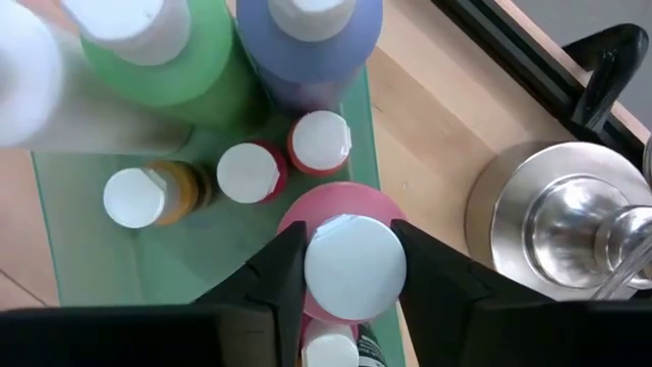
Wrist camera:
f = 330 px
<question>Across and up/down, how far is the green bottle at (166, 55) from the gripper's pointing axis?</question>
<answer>left by 5.7 centimeters; up by 5.6 centimeters</answer>
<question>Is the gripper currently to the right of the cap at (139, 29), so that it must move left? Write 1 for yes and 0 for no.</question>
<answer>1</answer>
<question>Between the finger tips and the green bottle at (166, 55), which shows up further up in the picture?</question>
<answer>the green bottle at (166, 55)</answer>
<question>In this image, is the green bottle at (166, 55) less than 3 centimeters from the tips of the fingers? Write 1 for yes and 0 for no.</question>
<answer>0</answer>
